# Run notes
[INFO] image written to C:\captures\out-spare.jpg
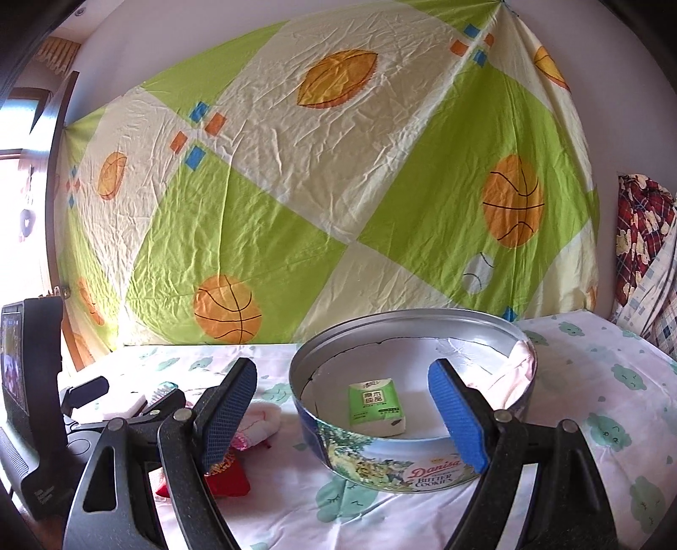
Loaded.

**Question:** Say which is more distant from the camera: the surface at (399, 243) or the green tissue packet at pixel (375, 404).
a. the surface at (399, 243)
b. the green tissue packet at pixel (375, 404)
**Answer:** a.

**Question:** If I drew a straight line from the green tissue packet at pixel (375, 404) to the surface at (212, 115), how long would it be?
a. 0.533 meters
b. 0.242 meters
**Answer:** a.

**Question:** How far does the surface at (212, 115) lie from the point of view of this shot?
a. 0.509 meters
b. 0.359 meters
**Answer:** b.

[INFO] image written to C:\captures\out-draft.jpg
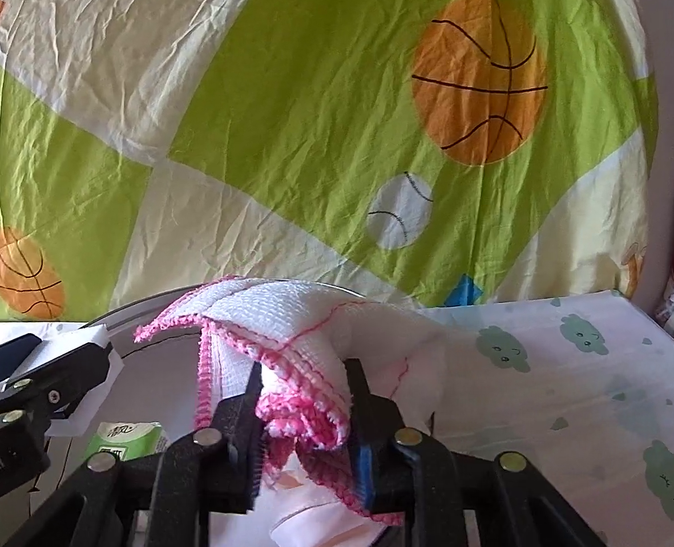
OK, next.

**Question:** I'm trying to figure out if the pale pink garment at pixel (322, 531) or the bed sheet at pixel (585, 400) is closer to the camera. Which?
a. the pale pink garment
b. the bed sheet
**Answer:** a.

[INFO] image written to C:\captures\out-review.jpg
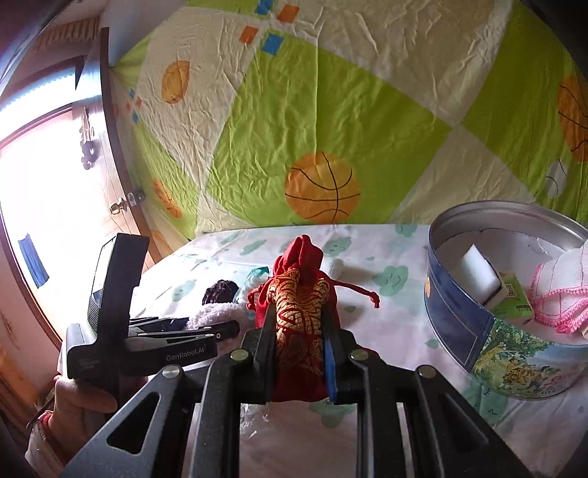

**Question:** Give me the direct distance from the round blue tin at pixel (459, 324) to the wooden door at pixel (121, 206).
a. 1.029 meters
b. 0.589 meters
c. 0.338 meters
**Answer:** a.

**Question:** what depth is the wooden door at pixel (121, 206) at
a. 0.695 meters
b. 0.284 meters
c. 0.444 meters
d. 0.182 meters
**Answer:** a.

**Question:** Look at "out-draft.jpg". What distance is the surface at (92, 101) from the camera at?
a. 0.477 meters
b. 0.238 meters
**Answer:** b.

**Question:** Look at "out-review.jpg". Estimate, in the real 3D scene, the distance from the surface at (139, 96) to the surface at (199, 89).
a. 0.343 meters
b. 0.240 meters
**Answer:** a.

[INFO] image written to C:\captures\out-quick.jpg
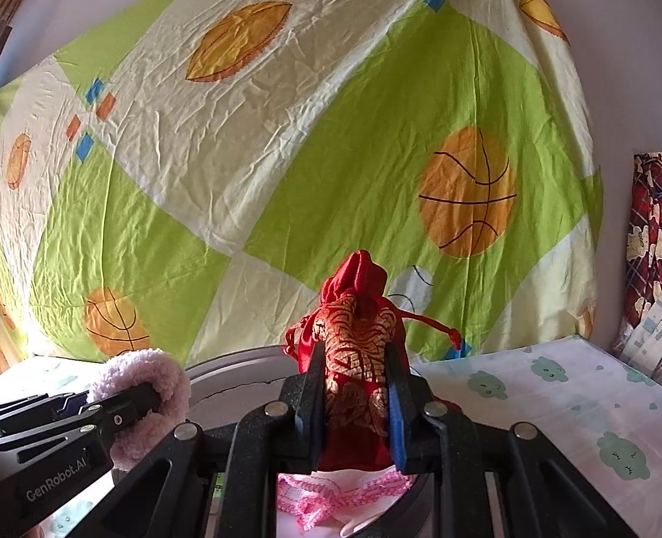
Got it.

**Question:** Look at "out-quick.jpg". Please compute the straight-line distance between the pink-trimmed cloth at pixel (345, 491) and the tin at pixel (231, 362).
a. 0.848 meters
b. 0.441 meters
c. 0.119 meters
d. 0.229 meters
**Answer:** d.

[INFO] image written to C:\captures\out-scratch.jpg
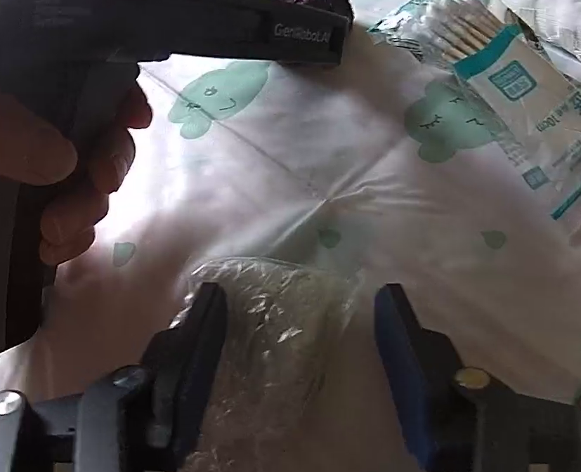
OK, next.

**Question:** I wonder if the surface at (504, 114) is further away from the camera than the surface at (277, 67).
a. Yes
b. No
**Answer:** b.

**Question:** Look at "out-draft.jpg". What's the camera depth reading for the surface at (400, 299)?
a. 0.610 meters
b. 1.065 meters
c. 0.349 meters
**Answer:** c.

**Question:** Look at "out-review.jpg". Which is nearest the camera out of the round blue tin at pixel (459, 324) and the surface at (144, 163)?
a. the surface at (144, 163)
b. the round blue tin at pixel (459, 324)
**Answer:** b.

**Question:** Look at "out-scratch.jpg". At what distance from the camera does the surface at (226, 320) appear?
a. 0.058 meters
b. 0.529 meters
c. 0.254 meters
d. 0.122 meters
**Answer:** d.

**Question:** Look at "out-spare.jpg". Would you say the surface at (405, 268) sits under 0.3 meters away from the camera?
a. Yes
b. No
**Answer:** b.

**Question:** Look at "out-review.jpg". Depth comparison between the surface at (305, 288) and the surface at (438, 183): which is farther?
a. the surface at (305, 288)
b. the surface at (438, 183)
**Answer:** b.

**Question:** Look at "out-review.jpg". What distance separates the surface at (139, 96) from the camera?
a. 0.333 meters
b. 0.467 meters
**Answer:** b.

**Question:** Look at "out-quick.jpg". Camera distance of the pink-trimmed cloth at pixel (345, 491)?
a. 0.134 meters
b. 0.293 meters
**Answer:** a.

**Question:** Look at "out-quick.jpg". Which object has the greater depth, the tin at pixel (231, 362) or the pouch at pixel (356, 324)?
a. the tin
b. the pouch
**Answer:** a.

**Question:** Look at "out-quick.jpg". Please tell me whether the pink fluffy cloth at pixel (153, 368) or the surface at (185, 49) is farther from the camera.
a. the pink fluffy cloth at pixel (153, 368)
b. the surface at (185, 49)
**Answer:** b.

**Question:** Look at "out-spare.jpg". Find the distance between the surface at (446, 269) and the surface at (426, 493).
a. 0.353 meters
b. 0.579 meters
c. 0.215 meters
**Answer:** a.

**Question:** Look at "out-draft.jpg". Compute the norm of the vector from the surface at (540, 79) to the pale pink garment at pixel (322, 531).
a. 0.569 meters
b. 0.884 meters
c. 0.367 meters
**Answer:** c.

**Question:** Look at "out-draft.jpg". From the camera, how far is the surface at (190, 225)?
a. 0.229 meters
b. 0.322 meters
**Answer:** b.

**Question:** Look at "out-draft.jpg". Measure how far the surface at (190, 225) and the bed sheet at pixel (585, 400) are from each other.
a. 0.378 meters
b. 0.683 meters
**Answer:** a.

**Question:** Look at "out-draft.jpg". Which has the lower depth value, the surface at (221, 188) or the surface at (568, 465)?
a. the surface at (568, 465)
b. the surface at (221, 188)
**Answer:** a.

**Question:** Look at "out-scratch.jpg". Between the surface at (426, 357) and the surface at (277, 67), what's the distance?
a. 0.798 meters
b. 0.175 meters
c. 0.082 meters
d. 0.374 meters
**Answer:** b.

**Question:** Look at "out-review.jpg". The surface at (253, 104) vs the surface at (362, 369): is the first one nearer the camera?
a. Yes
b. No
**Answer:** b.

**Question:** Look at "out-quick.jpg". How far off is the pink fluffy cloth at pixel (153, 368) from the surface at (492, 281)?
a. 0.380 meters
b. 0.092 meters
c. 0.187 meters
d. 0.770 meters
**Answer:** a.

